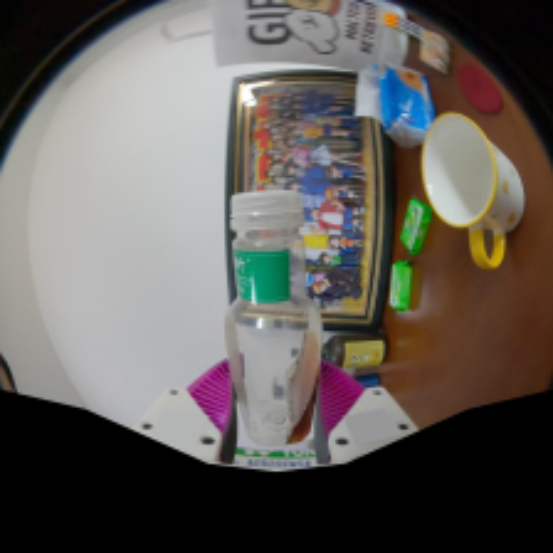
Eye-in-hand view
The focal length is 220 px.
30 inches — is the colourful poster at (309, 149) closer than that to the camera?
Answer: Yes.
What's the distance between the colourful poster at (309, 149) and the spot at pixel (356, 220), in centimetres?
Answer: 17.2 centimetres.
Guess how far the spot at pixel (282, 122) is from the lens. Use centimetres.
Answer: 37.1 centimetres.
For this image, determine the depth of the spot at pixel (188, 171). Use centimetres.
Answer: 44.3 centimetres.
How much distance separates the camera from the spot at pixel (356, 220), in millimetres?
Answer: 394 millimetres.
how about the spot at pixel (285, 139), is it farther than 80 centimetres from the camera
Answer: No.
